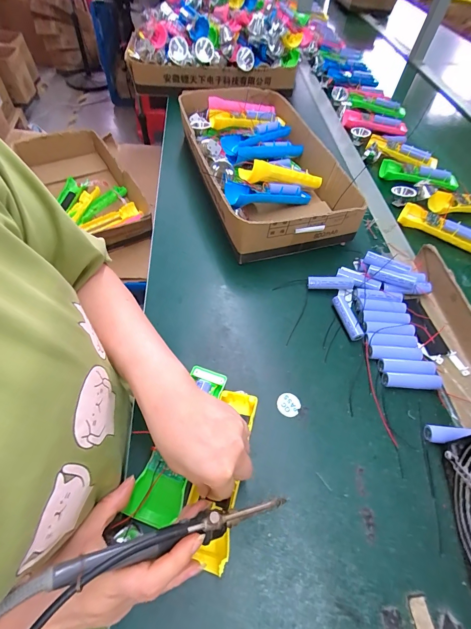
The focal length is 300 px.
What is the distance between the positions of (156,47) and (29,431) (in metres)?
0.910

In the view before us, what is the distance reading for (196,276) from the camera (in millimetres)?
468

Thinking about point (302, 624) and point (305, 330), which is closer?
point (302, 624)

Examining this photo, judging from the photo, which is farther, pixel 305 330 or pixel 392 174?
pixel 392 174

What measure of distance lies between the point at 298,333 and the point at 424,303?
0.663 ft

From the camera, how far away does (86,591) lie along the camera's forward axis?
19.8 centimetres

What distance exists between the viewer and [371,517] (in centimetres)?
29.8

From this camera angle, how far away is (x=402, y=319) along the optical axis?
16.47 inches

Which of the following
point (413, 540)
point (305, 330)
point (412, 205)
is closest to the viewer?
point (413, 540)

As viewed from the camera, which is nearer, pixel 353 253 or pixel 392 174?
pixel 353 253

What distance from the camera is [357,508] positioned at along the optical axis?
30.2 cm

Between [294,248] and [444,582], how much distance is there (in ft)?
1.362

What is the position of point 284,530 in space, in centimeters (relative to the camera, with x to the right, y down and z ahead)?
(4.7, 20.5, 28.9)

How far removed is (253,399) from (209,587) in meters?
0.166

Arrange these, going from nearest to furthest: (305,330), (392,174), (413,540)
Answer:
(413,540)
(305,330)
(392,174)

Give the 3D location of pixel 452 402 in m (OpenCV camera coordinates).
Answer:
(0.259, 0.104, 0.364)

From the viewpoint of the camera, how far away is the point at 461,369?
388 millimetres

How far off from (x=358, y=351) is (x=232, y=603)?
29.5cm

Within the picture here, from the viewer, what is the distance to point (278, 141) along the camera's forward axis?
0.600 meters

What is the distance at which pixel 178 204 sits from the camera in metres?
0.591

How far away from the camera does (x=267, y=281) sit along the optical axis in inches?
18.25

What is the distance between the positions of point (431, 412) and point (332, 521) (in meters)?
0.177

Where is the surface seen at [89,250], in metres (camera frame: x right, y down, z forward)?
(-0.138, -0.061, 0.288)
